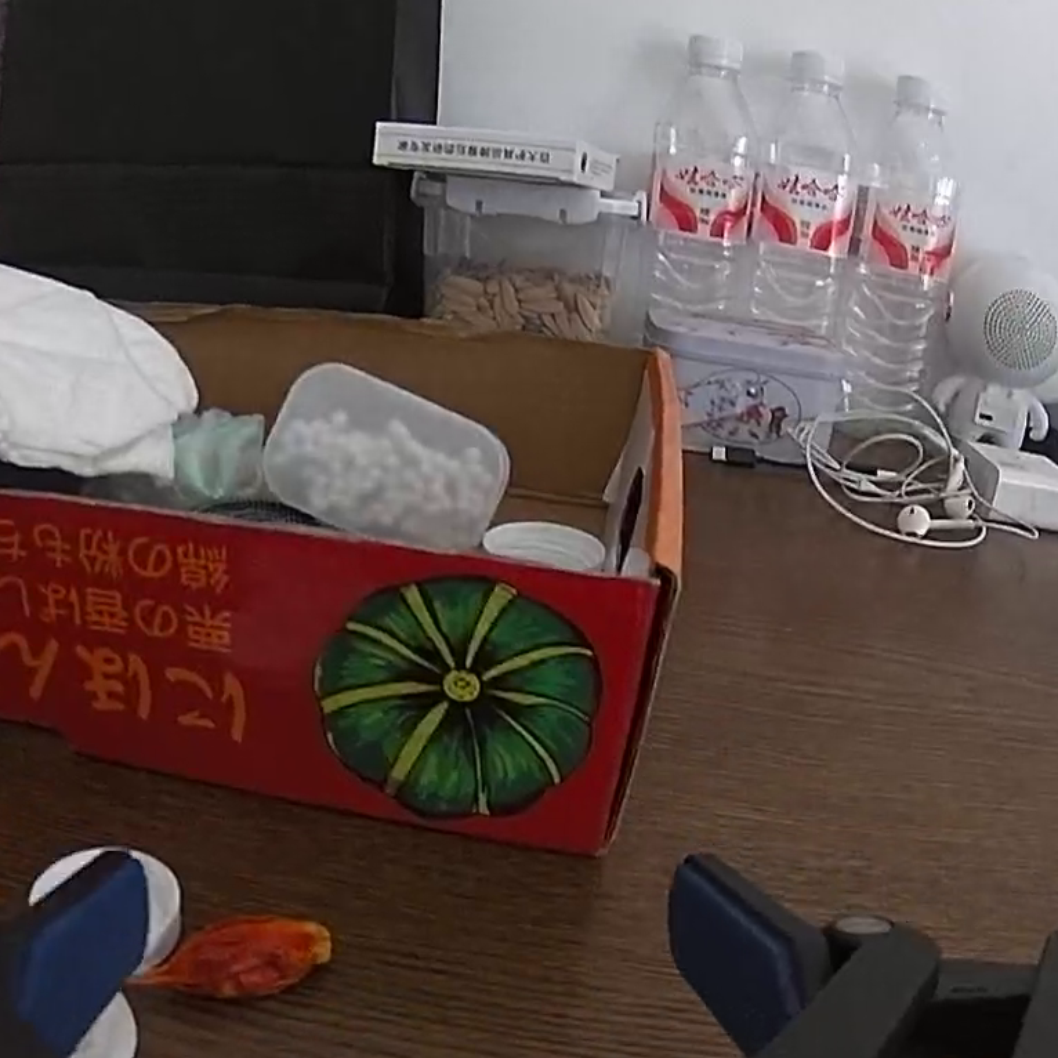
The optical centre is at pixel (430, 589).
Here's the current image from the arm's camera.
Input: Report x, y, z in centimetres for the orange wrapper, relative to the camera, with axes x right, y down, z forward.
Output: (-3.0, 6.2, 18.4)
